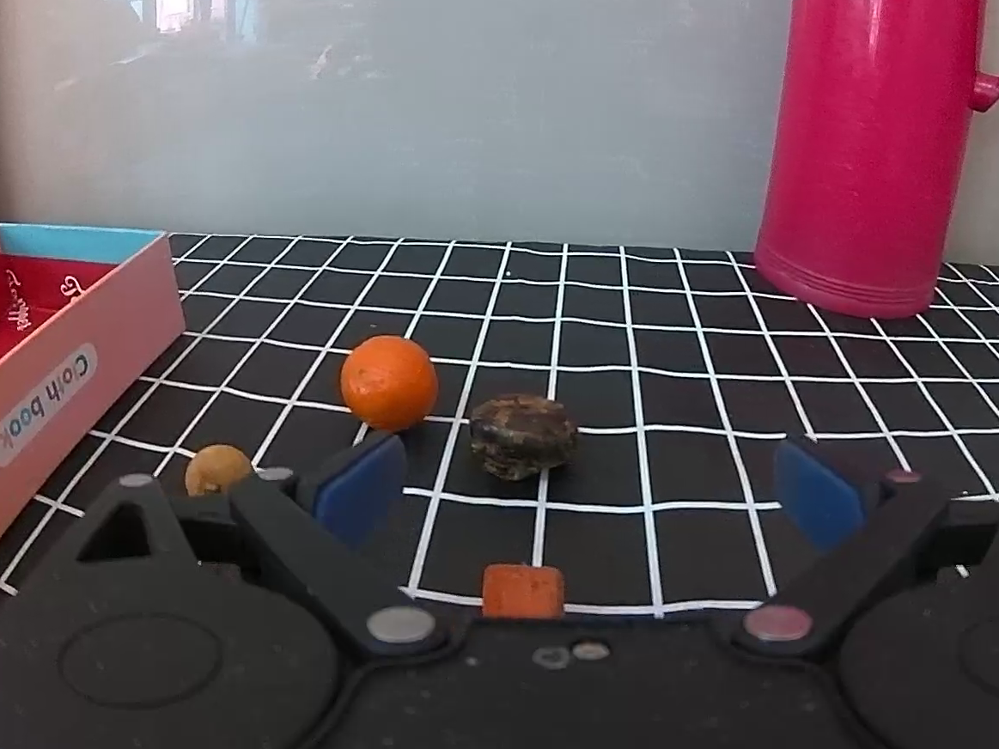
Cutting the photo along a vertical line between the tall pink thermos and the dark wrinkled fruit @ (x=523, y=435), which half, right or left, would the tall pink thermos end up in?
right
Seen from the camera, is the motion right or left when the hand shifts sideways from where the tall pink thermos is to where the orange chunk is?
left
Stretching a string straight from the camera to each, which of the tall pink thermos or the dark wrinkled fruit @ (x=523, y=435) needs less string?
the dark wrinkled fruit
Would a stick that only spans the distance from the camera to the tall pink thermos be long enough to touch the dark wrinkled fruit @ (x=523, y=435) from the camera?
yes
